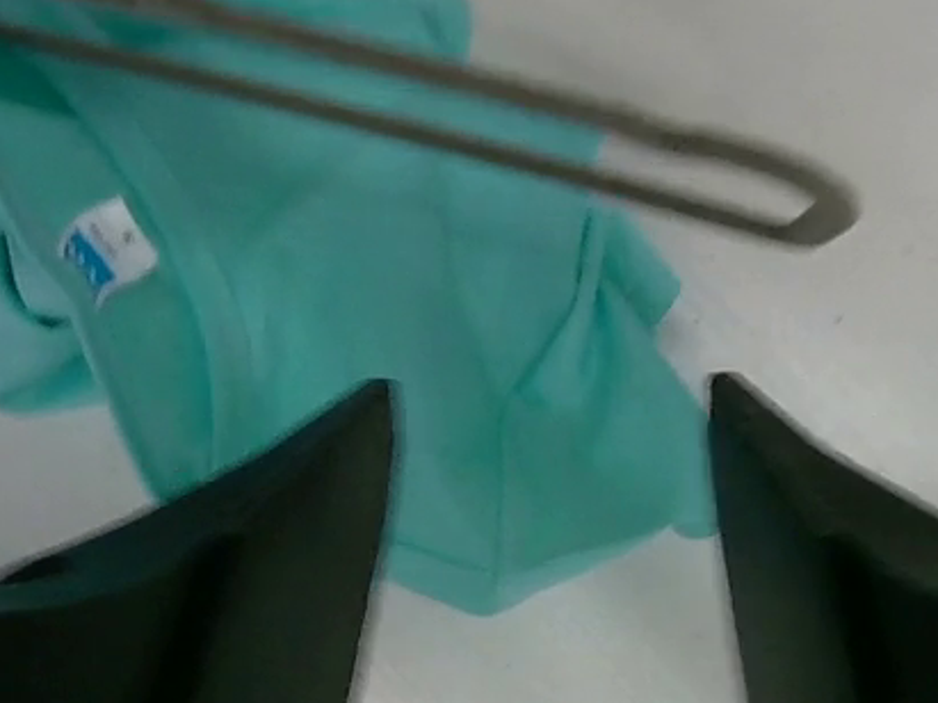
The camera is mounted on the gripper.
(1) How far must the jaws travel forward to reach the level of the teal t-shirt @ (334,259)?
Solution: about 14.0 centimeters
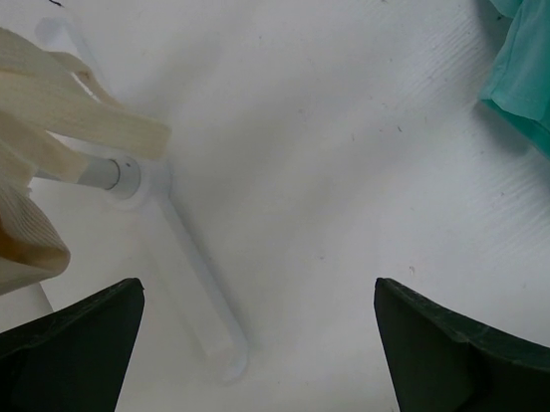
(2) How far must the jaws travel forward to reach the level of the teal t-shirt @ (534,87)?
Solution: about 11.0 centimeters
